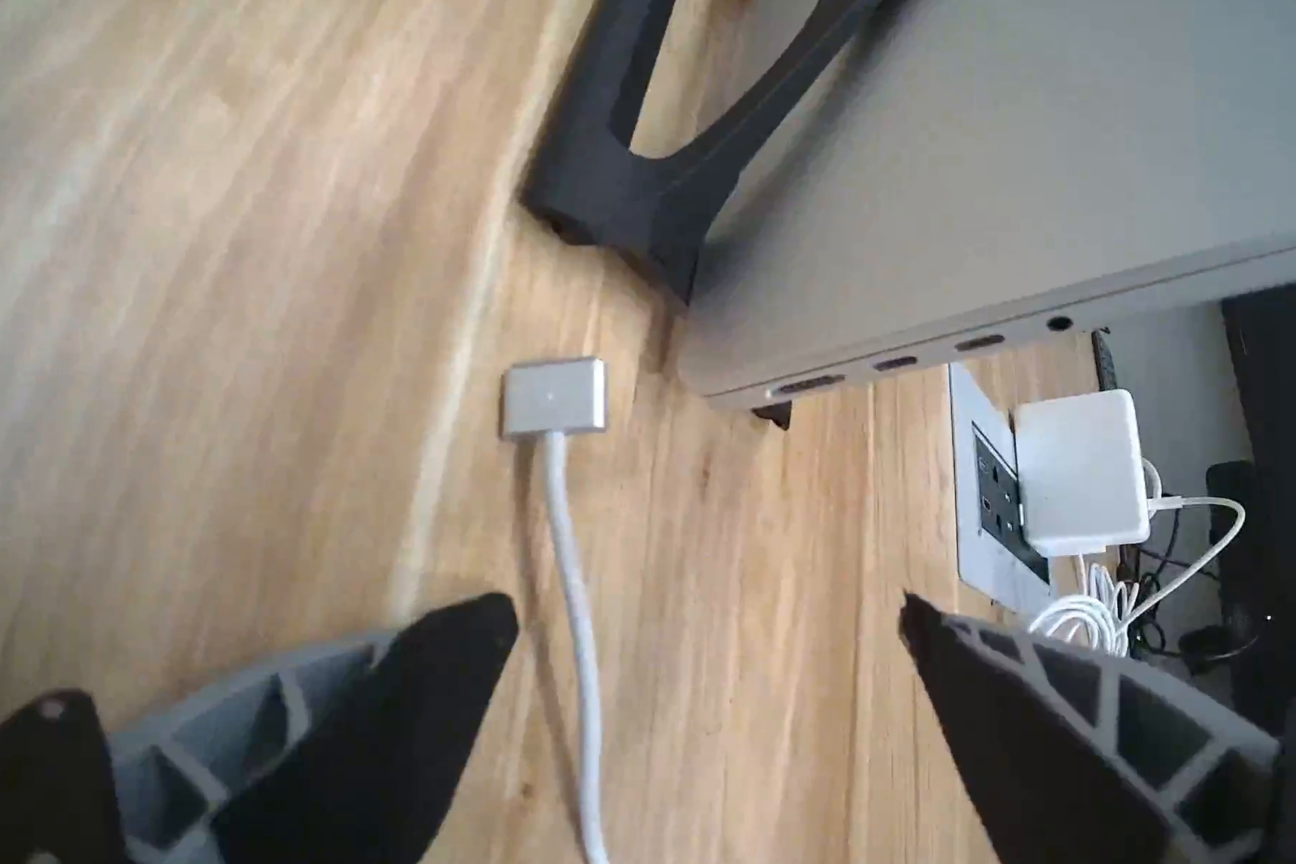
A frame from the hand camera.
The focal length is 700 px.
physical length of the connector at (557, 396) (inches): 0.7
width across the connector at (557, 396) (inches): 0.5
